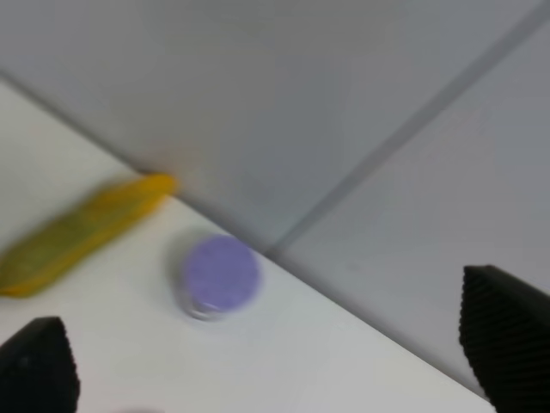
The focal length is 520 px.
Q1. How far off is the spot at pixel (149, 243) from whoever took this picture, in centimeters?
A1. Roughly 51.7 centimeters.

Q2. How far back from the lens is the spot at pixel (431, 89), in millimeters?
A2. Its depth is about 322 millimeters.

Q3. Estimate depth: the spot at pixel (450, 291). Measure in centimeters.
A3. Roughly 47.7 centimeters.

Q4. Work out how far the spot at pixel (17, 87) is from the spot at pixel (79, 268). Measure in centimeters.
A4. Roughly 20.5 centimeters.

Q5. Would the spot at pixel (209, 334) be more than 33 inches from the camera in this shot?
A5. No

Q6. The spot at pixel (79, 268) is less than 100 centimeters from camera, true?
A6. Yes

